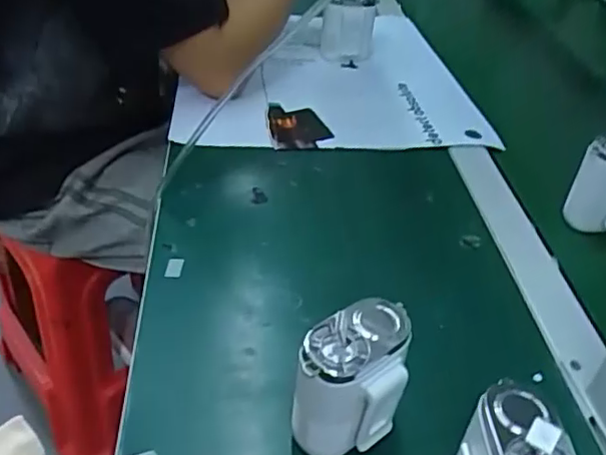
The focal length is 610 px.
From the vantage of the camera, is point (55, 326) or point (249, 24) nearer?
point (249, 24)

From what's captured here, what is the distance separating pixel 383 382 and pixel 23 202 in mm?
626

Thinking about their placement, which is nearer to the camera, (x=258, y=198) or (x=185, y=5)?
(x=258, y=198)

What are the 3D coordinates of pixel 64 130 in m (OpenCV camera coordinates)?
(-0.287, -0.116, 0.733)

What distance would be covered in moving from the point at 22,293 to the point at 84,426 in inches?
10.43

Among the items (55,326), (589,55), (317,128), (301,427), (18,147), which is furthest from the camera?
(589,55)

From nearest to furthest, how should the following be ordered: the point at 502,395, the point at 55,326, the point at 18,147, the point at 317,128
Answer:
the point at 502,395 < the point at 317,128 < the point at 18,147 < the point at 55,326

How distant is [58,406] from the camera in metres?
1.100

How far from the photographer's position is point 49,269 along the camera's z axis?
0.969 metres

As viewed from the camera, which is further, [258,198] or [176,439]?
[258,198]

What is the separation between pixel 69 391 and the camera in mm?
1080

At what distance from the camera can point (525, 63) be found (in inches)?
59.11

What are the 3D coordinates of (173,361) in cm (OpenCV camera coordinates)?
(-8.8, 9.1, 41.6)

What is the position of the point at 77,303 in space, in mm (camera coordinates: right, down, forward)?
(-363, 122, 982)

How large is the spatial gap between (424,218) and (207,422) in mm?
291

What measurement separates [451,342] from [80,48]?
0.502 meters

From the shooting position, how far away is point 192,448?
364 mm

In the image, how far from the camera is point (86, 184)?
2.553 ft

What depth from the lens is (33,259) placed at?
961mm

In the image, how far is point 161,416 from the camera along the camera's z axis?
376mm

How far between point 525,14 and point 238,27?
1066mm

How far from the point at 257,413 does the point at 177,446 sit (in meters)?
0.053

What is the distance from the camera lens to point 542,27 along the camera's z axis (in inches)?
58.35
